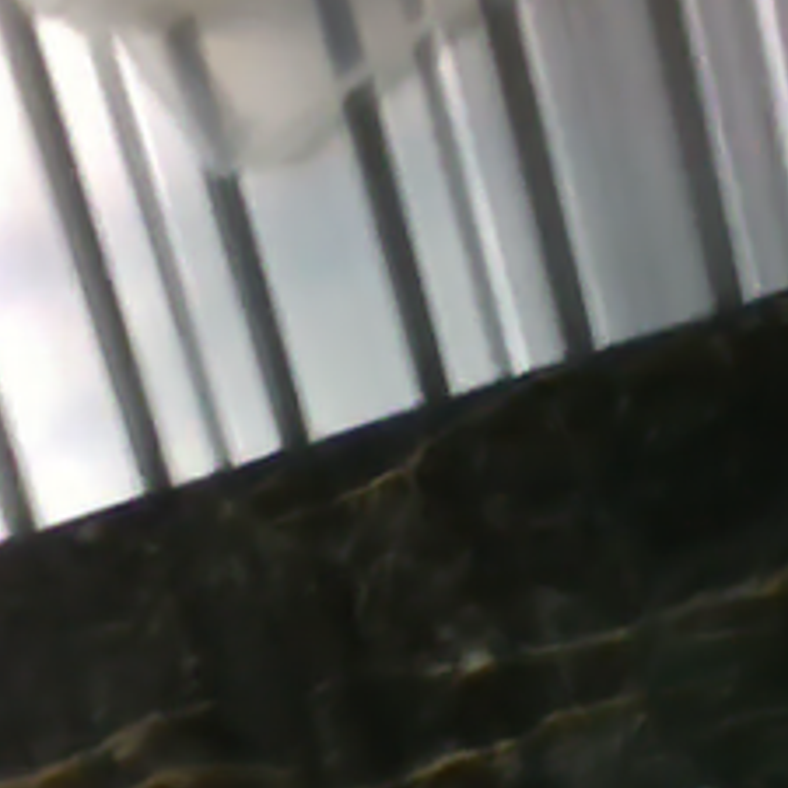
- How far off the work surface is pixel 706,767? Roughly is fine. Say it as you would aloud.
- zero centimetres
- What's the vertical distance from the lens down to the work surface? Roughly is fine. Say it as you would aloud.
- forty-one centimetres
